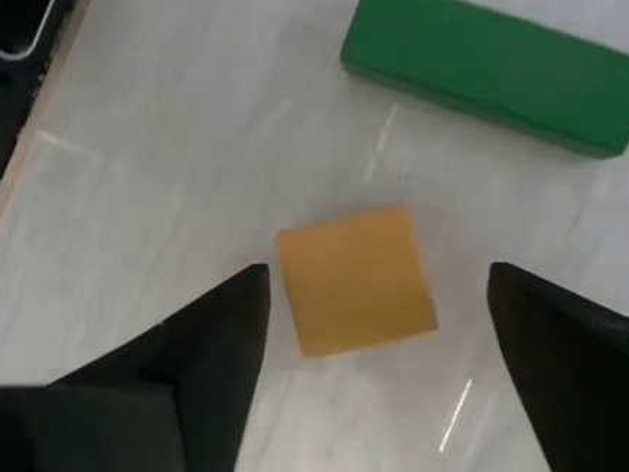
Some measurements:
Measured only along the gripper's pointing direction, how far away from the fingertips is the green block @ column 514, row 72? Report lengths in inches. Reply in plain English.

The forward offset of the green block @ column 514, row 72 from the gripper's fingertips along the gripper's pointing direction is 0.7 inches.

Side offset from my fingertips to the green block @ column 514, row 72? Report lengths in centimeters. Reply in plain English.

The lateral move that lines the hand up with the green block @ column 514, row 72 is 2.9 centimeters right.

